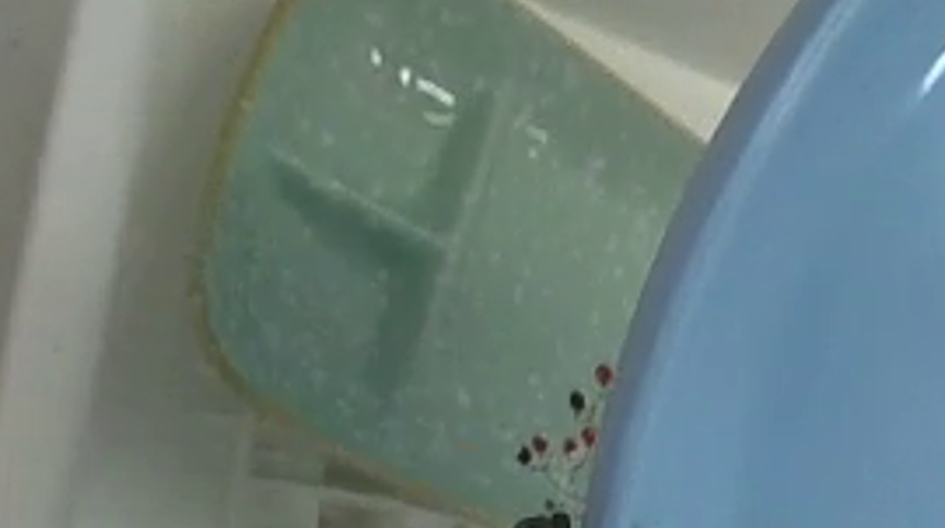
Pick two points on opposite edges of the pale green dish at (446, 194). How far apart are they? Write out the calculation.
Actual size ≈ 12.9 cm
Edge pixels: (357, 456), (511, 2)
Size in pixels = √((511 - 357)² + (456 - 2)²) = 479 px
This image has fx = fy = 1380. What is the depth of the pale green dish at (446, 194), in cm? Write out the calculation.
Depth = focal length × actual size / size in pixels = 1380 × 12.9 / 479 = 37.2 cm
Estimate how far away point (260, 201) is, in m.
0.324
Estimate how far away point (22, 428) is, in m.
0.186
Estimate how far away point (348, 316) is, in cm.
34.2
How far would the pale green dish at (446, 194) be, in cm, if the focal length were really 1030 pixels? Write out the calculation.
Depth = focal length × actual size / size in pixels = 1030 × 12.9 / 479 = 27.7 cm
